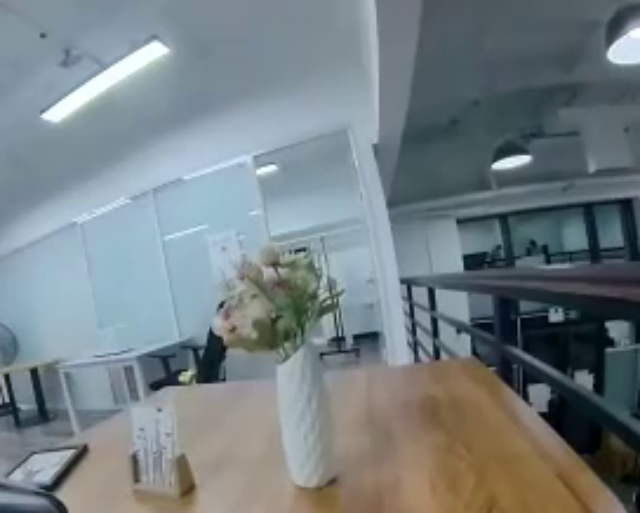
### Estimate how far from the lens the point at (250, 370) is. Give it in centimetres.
approximately 326.2 cm

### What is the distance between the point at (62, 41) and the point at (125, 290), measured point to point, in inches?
approximately 100.6 in

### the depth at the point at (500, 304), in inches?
approximately 44.7 in

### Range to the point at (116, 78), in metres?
approximately 2.436 m

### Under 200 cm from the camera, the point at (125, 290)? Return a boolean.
false

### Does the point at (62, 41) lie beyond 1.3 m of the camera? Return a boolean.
true

